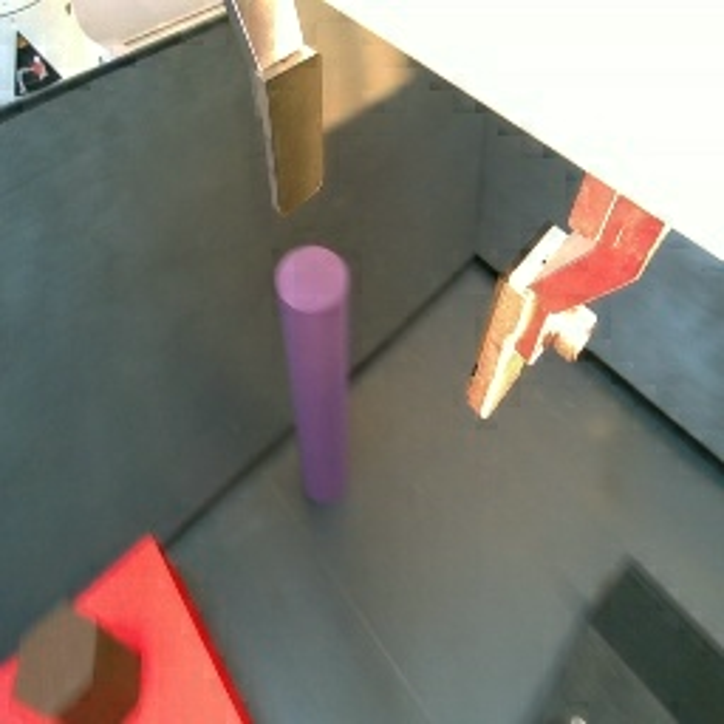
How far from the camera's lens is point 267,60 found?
0.11m

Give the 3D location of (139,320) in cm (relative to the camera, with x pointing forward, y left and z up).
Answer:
(27.8, 13.5, 2.1)

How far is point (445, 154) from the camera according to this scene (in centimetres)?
40.0

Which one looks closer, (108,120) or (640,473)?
(108,120)

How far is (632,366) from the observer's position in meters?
0.36

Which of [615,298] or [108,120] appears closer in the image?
[108,120]

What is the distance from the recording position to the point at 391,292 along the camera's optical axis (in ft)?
1.23

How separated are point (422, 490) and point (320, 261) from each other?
16.5cm

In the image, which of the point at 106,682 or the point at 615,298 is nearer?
the point at 106,682

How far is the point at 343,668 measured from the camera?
0.27 meters

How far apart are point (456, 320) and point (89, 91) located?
0.977 feet

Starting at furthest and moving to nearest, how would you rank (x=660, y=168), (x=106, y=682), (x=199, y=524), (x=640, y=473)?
(x=640, y=473) → (x=199, y=524) → (x=106, y=682) → (x=660, y=168)

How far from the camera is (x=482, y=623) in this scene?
0.910 ft

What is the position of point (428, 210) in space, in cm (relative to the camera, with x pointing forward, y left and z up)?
(39.2, -6.6, 10.3)

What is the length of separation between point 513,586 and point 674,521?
0.416 ft

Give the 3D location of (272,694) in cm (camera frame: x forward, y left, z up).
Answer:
(25.8, 4.7, -14.5)

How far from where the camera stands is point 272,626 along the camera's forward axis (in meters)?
0.28

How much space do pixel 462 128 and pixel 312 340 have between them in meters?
0.28

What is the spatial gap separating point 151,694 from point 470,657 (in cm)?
17.9

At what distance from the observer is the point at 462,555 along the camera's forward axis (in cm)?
29.8

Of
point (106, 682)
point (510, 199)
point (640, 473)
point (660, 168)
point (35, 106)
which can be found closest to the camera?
point (660, 168)

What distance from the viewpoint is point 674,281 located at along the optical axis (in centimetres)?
33.1

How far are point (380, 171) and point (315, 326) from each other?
0.658ft
